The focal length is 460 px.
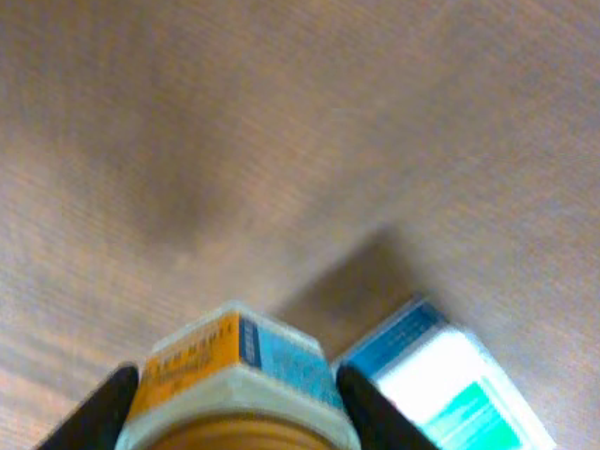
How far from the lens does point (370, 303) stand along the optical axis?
154mm

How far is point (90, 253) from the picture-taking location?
0.13 meters

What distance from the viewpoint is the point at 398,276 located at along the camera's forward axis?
0.507 feet

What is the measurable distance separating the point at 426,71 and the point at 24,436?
17.4 centimetres

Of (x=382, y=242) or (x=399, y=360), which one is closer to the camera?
(x=399, y=360)

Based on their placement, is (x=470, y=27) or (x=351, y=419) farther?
(x=470, y=27)

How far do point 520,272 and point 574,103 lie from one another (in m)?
0.06

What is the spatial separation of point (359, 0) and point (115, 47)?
0.07m

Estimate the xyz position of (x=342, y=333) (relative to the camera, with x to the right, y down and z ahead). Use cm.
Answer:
(1.4, 3.6, 15.5)

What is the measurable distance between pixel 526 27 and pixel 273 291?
11.3cm

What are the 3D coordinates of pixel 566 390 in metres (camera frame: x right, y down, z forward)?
(0.095, 0.060, 0.176)

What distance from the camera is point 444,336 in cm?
13.1

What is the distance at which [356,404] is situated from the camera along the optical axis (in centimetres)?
7.9

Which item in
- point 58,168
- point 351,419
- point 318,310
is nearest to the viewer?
point 351,419

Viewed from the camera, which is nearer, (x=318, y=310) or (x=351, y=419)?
(x=351, y=419)

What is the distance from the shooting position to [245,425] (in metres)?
0.07

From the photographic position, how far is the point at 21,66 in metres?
0.12

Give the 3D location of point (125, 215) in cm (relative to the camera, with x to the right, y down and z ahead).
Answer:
(-5.3, -0.3, 13.3)

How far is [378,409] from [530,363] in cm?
12.0

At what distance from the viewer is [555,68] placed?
15.2cm

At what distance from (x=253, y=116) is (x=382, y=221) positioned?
0.05m

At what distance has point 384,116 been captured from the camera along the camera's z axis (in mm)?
144

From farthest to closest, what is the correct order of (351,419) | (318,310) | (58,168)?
(318,310), (58,168), (351,419)
